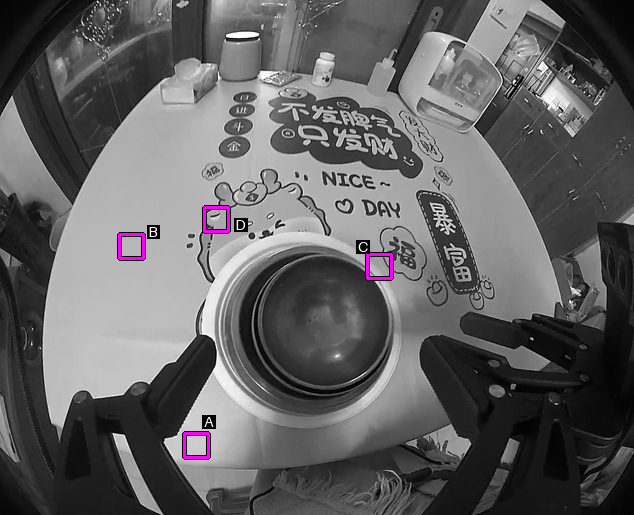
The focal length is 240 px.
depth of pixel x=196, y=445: 7.5in
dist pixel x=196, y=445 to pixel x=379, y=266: 12.8in
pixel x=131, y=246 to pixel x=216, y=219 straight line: 5.1in
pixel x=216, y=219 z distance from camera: 12.0in
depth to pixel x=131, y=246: 10.4in
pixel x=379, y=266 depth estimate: 12.9in
